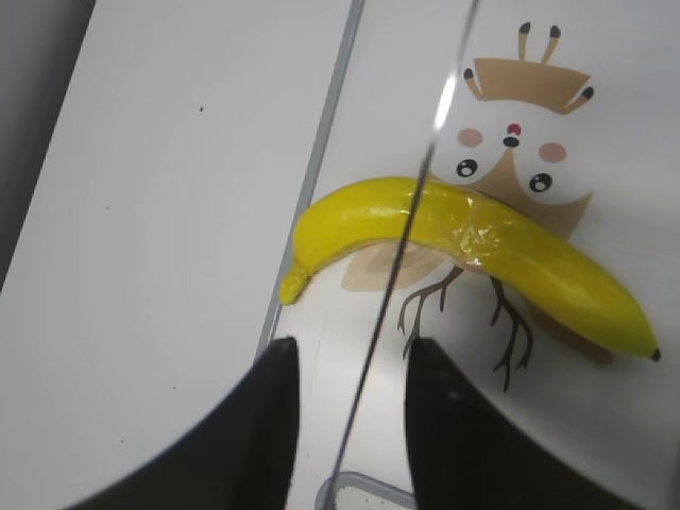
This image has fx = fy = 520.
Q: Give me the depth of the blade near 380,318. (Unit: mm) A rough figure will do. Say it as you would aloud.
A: two hundred eighty-seven millimetres
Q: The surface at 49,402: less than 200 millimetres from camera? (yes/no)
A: no
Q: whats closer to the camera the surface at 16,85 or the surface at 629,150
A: the surface at 629,150
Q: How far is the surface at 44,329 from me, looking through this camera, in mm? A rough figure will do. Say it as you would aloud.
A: three hundred forty-eight millimetres
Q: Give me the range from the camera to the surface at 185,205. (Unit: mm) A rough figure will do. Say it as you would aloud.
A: three hundred thirty-six millimetres
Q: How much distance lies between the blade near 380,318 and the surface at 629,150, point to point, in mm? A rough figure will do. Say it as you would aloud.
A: one hundred fifty-five millimetres
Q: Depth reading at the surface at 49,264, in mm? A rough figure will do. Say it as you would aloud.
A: three hundred fifty-six millimetres
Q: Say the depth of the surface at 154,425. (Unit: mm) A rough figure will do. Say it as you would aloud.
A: three hundred eighteen millimetres
